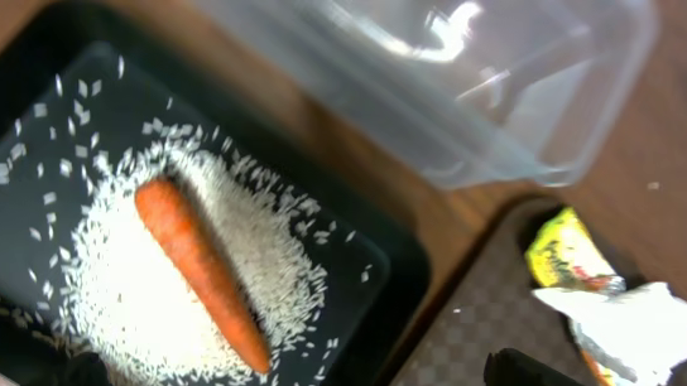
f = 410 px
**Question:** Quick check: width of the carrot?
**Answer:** 0.024 metres

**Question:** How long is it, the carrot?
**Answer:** 0.125 metres

